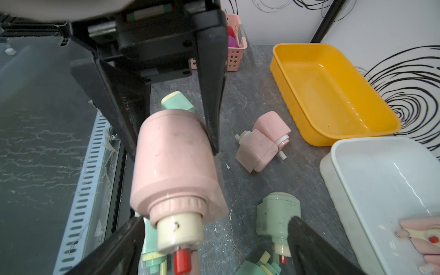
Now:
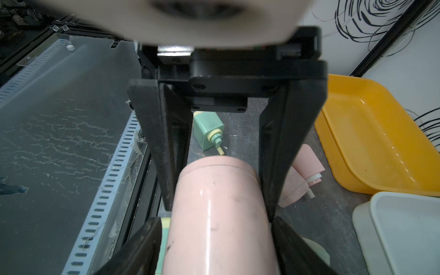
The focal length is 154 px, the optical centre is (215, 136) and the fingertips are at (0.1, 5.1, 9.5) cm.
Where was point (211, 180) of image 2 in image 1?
[157, 127]
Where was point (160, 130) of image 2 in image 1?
[109, 100]
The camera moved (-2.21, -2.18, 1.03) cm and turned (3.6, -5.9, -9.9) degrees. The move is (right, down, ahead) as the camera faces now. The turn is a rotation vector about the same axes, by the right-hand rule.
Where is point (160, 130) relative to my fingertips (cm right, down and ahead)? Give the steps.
In image 1: (109, 100)
Lens distortion: small
Without the rotation = (109, 100) rotated by (-3.6, 5.9, 9.9) degrees = (138, 97)
Disparity in y = 97 - 130 = -33 px
Pixels from centre = 97 - 136 = -39 px
Depth = (focal length * move down - pixels from centre * move ahead) / disparity = (154 * (-2.18) - (-39) * 1.03) / (-33) = (-335.72 - (-40.17)) / (-33) = -295.55 / (-33) = 9.0 cm
Right of the camera = (x - centre x) * depth / focal length = (160 - 215) * 9.0 / 154 = -3.2 cm
Down from the camera = (y - centre y) * depth / focal length = (130 - 136) * 9.0 / 154 = -0.4 cm
Offset = (right, down, depth) - fingertips = (-3.2, -0.4, 9.0) - (0.1, 5.1, 9.5) = (-3.3, -5.5, -0.5) cm
Would the fingertips close on that exact spot? no
